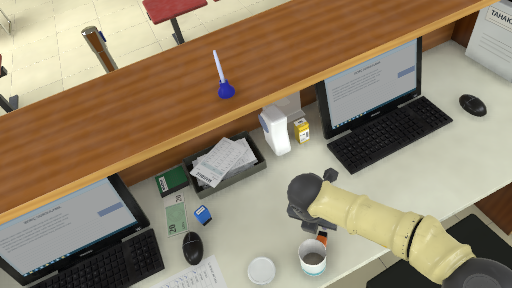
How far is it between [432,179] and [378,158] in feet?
0.544

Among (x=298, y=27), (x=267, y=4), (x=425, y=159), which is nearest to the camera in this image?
(x=298, y=27)

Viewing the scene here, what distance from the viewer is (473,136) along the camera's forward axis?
3.694 feet

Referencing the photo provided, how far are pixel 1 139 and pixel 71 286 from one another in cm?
45.0

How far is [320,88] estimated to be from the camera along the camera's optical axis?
3.537 ft

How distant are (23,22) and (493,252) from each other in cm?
477.7

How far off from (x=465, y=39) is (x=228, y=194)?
3.663 ft

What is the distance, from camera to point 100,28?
3.593 m

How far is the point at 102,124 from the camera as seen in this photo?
839mm

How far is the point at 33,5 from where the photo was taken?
4.244 m

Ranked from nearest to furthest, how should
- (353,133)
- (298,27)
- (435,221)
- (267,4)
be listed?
(435,221)
(298,27)
(353,133)
(267,4)

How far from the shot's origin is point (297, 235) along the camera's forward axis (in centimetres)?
100.5

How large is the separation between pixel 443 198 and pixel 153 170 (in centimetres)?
92.5

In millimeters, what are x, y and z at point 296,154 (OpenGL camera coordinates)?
(138, -36, -1193)

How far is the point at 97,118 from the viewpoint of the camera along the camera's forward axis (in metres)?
0.856

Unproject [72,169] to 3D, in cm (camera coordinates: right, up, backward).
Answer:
(-39.9, -5.5, -75.9)

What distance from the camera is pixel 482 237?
3.782 feet

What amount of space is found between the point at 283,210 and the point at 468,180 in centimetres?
55.2

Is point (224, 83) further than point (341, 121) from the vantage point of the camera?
No

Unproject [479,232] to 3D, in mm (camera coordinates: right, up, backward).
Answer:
(745, -295, -1165)

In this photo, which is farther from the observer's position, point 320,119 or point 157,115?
point 320,119

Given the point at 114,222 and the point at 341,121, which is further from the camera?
the point at 341,121

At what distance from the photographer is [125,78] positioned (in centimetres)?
94.7
